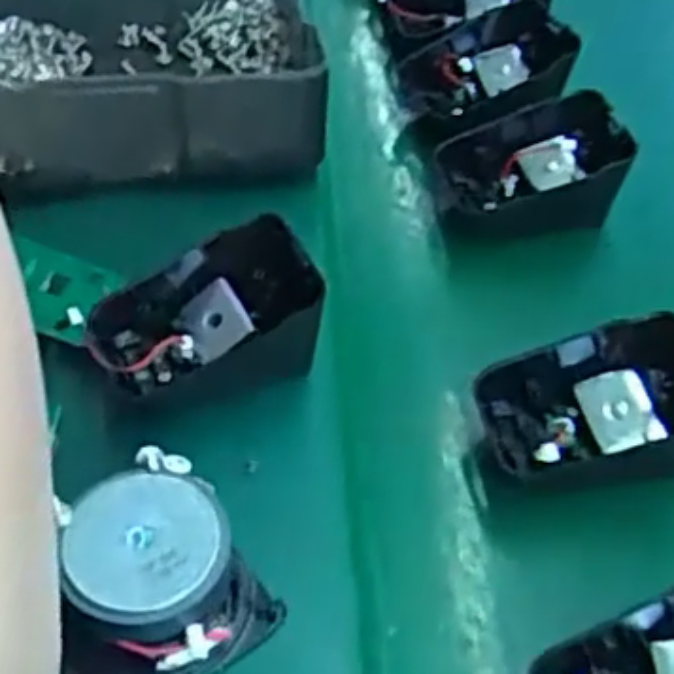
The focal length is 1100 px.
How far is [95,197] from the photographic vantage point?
0.418 m

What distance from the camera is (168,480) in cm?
29.2

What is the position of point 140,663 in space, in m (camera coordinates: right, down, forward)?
(-0.050, 0.083, 0.281)

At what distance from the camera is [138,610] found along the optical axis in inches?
10.58

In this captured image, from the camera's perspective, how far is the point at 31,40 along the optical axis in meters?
0.463

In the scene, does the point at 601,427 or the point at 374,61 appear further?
the point at 374,61

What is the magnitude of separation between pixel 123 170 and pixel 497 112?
14.6 centimetres

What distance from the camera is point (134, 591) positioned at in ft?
0.890

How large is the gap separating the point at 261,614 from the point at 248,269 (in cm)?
10.7

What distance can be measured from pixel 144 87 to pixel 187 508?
168mm

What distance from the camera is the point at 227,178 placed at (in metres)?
0.417

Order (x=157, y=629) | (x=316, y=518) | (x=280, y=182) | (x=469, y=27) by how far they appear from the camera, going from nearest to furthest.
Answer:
(x=157, y=629)
(x=316, y=518)
(x=280, y=182)
(x=469, y=27)

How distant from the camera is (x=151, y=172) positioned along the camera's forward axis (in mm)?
415

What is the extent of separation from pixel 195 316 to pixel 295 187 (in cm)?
8.6

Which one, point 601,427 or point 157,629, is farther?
point 601,427

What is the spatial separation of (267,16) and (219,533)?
26.3cm

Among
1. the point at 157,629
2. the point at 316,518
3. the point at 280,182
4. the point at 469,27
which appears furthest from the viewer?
the point at 469,27

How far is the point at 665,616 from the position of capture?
0.949ft

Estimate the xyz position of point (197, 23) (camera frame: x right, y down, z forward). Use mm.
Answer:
(-61, -136, 474)

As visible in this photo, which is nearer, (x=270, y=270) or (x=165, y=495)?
(x=165, y=495)

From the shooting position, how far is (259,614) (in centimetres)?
30.0

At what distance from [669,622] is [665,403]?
0.070 meters

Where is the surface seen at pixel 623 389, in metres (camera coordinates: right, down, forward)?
(0.090, 0.017, 0.346)
